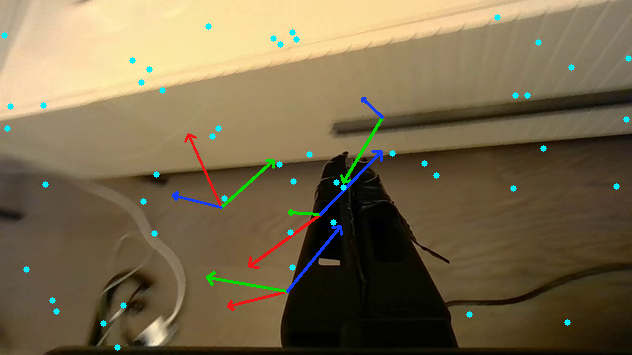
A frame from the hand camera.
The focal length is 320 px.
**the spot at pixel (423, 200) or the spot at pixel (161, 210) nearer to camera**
The nearer one is the spot at pixel (423, 200).

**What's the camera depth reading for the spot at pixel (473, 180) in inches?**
Roughly 24.6 in from the viewpoint.

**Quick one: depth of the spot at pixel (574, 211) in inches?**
22.3 in.

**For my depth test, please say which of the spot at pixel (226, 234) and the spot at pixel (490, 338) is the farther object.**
That's the spot at pixel (226, 234).

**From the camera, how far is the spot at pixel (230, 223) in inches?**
31.7 in.

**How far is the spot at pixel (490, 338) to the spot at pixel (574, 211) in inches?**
Around 10.5 in.

